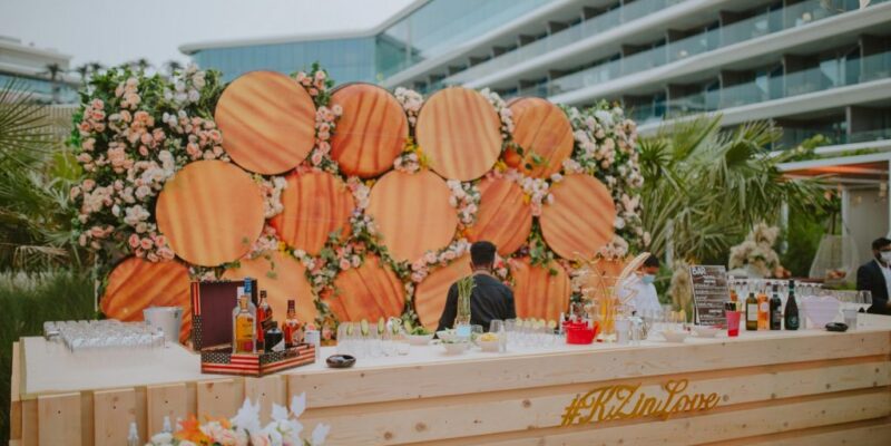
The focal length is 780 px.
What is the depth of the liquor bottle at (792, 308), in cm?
481.6
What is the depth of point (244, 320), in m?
3.18
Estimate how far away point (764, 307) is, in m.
4.86
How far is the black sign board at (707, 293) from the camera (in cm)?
459.0
